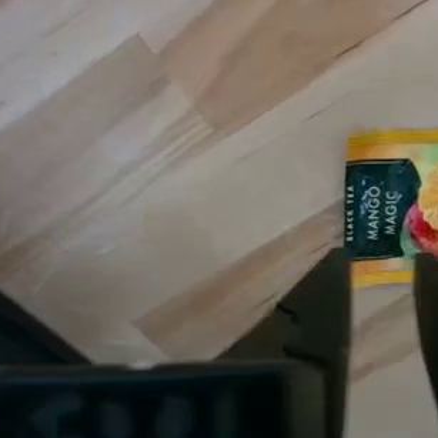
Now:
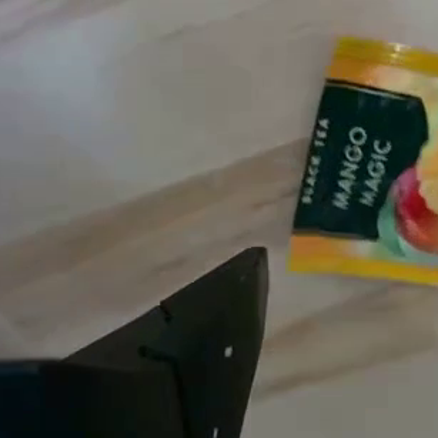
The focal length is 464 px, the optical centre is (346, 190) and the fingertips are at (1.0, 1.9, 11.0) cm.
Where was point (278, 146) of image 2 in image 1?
[324, 208]
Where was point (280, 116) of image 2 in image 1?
[321, 190]
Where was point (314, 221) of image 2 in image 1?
[358, 252]
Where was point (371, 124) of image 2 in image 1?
[381, 183]
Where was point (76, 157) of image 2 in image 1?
[198, 242]
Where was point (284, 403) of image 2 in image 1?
[367, 384]
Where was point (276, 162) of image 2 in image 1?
[324, 218]
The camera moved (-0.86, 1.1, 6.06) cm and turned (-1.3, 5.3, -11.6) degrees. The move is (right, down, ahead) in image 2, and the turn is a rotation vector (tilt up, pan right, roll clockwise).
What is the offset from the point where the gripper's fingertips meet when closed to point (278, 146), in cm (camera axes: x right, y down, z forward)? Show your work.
In image 1: (324, 208)
Lens distortion: small
Without the rotation = (324, 208) rotated by (1.3, -5.3, 11.6) degrees = (279, 188)
Shift in y = 188 - 146 = 42 px
Pixels from centre = 188 - 190 = -2 px
Depth = (focal length * move down - pixels from centre * move ahead) / shift = (464 * 1.1 - (-2) * 6.06) / 42 = (510.4 - (-12.12)) / 42 = 522.52 / 42 = 12.4 cm
Right of the camera = (x - centre x) * depth / focal length = (278 - 346) * 12.4 / 464 = -1.8 cm
Down from the camera = (y - centre y) * depth / focal length = (146 - 190) * 12.4 / 464 = -1.2 cm
Offset = (right, down, depth) - fingertips = (-1.8, -1.2, 12.4) - (1.0, 1.9, 11.0) = (-2.8, -3.1, 1.4) cm
Between the fingers? no
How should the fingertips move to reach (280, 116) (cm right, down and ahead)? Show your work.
In image 1: (321, 190)
Lens distortion: small
Without the rotation = (321, 190) rotated by (1.3, -5.3, 11.6) degrees = (279, 170)
Shift in y = 170 - 116 = 54 px
Pixels from centre = 170 - 190 = -20 px
Depth = (focal length * move down - pixels from centre * move ahead) / shift = (464 * 1.1 - (-20) * 6.06) / 54 = (510.4 - (-121.2)) / 54 = 631.6 / 54 = 11.7 cm
Right of the camera = (x - centre x) * depth / focal length = (280 - 346) * 11.7 / 464 = -1.7 cm
Down from the camera = (y - centre y) * depth / focal length = (116 - 190) * 11.7 / 464 = -1.9 cm
Offset = (right, down, depth) - fingertips = (-1.7, -1.9, 11.7) - (1.0, 1.9, 11.0) = (-2.7, -3.8, 0.7) cm
Between the fingers? no
